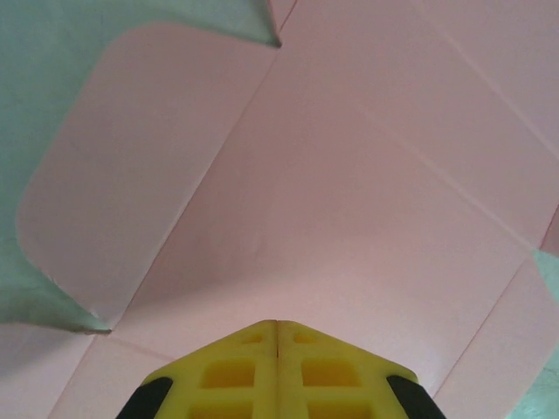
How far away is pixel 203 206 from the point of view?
0.352 ft

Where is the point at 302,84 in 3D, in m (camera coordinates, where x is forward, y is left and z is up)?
(0.109, -0.009, 0.040)

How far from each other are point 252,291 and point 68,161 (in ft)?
0.226

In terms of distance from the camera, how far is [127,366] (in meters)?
0.110

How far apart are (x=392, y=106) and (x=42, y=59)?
10.7cm

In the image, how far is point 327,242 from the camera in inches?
4.87

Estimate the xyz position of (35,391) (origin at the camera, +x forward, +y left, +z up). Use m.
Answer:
(0.103, 0.072, -0.055)

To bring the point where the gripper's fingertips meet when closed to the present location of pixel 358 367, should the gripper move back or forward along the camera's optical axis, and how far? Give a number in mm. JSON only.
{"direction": "back", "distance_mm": 27}

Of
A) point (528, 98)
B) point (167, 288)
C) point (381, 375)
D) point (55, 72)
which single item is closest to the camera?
point (381, 375)

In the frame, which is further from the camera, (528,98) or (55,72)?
(528,98)

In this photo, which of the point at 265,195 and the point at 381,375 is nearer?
the point at 381,375

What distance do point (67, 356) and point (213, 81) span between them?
0.309 ft

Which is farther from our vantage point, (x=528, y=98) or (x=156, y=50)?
(x=528, y=98)

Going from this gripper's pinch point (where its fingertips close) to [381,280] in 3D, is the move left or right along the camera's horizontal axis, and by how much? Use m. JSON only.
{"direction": "right", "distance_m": 0.041}

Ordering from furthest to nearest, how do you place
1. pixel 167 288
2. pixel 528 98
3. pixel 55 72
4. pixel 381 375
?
pixel 528 98
pixel 167 288
pixel 55 72
pixel 381 375

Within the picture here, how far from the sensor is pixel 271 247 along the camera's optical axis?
0.384 feet

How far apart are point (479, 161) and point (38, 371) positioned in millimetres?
172

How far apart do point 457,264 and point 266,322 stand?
3.91 inches

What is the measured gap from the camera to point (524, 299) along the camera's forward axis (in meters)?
0.164

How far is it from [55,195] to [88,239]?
1.5cm

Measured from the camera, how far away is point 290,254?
0.120m

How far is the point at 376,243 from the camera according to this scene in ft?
0.427

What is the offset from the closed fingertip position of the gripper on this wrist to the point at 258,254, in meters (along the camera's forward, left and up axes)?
(0.023, 0.006, 0.020)

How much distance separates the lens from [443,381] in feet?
0.518

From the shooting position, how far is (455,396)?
163 mm

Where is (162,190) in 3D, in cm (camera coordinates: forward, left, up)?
(10.2, 3.3, 0.6)

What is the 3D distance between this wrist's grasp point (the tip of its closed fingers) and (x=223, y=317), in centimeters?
3.0
